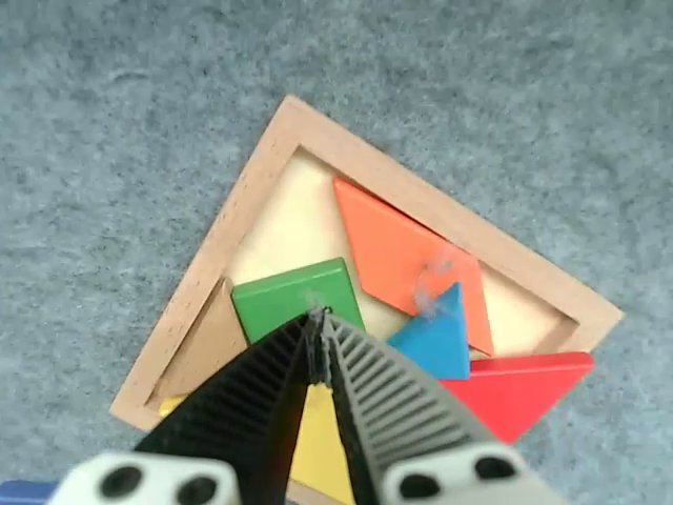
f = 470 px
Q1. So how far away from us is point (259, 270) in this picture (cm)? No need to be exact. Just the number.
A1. 15

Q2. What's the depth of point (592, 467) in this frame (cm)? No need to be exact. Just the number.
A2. 18

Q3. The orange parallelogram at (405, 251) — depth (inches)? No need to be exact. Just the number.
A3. 5

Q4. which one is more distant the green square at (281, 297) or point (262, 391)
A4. green square at (281, 297)

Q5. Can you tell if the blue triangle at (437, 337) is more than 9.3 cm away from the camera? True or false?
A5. true

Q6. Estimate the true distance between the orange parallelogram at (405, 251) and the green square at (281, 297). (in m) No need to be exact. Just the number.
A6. 0.04

